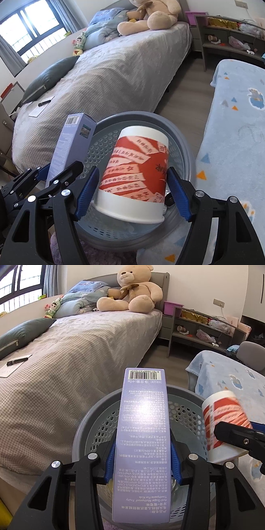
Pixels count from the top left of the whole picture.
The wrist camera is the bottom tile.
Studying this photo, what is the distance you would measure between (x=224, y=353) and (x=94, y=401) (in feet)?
4.27

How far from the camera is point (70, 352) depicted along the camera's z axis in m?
0.33

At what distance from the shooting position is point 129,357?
0.74m

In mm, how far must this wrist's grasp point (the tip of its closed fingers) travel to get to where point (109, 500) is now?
115

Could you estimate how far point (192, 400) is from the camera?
0.23 meters

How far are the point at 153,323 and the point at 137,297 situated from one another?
30.5 cm

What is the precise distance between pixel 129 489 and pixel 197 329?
65.93 inches

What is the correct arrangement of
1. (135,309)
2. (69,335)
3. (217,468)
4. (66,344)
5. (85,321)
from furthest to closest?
(135,309)
(85,321)
(69,335)
(66,344)
(217,468)

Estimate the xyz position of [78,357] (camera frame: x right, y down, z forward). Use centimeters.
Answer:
(-17.1, -12.7, 35.9)

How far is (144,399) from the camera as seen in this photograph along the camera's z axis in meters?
0.11

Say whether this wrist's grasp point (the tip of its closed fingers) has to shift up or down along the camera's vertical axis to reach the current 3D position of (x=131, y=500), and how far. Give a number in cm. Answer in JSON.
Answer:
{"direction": "down", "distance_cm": 3.1}

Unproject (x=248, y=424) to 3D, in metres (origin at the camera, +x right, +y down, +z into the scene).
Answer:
(0.117, 0.026, 0.085)

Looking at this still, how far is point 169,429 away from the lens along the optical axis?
9.7 cm

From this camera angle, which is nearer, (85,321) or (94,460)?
(94,460)

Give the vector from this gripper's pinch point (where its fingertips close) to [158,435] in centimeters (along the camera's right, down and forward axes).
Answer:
(1.0, -1.2, -3.3)

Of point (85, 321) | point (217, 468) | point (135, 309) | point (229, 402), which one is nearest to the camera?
point (217, 468)

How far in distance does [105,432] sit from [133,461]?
0.563 ft

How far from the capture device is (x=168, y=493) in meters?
0.07

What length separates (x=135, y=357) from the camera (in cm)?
84.8

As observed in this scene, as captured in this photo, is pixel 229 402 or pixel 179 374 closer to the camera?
pixel 229 402

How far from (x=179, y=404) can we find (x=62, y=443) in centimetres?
36.5

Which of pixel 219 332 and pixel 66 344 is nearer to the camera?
pixel 66 344

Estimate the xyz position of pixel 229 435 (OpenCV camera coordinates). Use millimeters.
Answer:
(85, 33, 83)

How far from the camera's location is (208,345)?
40.67 inches

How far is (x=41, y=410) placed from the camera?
25.9cm

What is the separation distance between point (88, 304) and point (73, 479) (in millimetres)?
1661

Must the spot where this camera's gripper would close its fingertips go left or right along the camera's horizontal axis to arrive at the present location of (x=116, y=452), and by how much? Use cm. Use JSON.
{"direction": "left", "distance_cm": 2.4}
